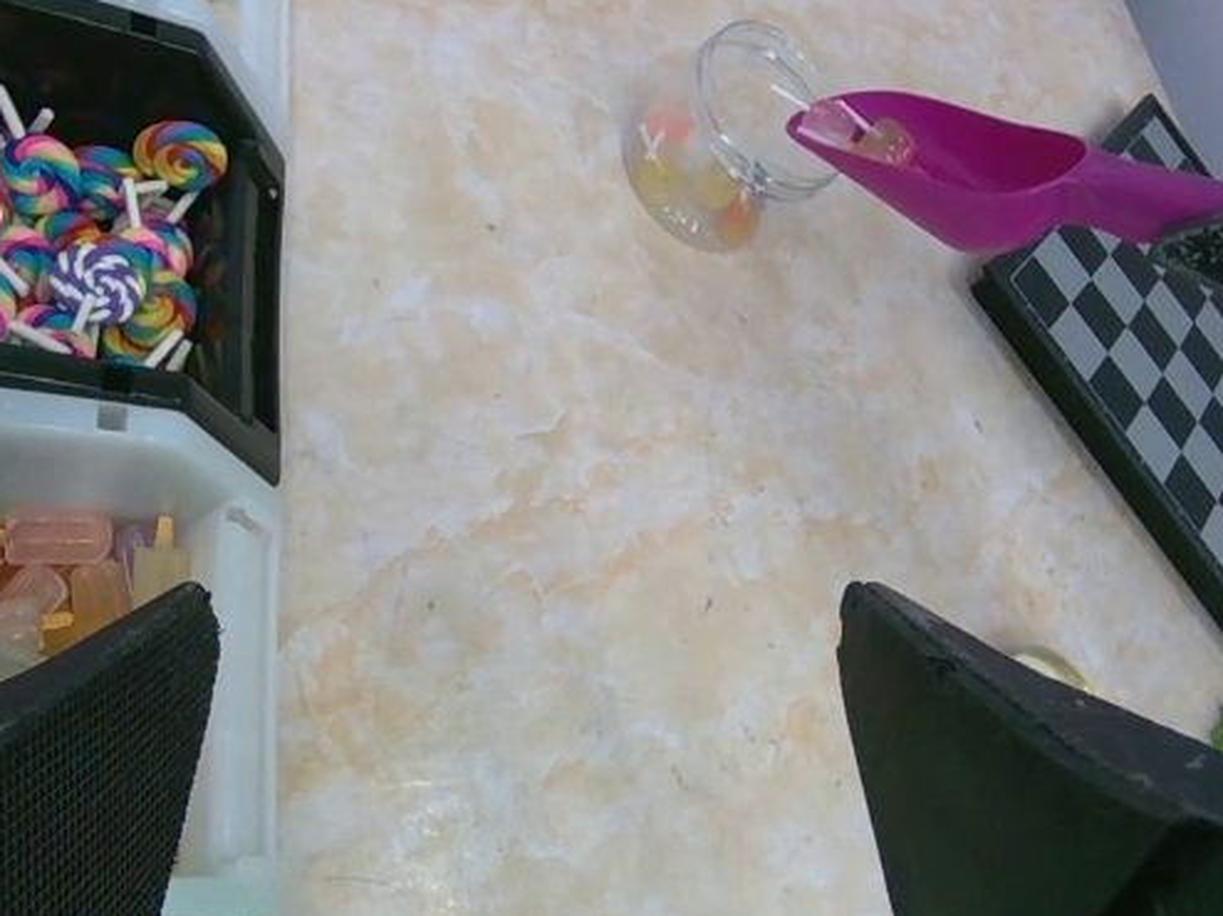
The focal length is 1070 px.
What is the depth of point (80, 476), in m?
0.27
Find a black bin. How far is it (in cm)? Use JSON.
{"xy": [97, 63], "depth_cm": 30.4}
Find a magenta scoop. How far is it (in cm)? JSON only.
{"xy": [993, 181], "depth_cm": 42.0}
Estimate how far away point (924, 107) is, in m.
0.45
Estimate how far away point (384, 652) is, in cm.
35.7
